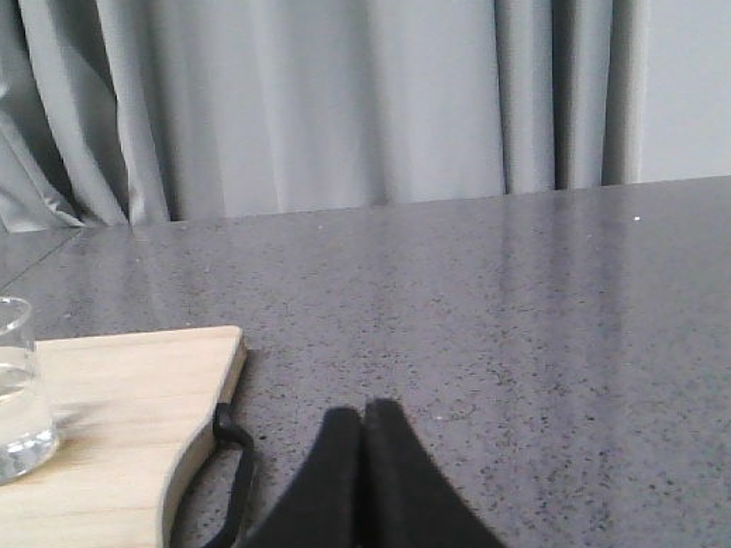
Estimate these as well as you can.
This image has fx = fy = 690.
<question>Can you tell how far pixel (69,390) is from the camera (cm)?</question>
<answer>33.8 centimetres</answer>
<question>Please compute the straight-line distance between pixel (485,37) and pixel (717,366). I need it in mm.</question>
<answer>406 millimetres</answer>
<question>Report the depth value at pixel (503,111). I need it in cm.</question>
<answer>68.2 centimetres</answer>
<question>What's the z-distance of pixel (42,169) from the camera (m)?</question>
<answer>0.684 metres</answer>
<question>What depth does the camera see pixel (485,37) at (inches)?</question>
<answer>25.4 inches</answer>
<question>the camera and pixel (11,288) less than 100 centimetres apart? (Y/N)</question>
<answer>Y</answer>
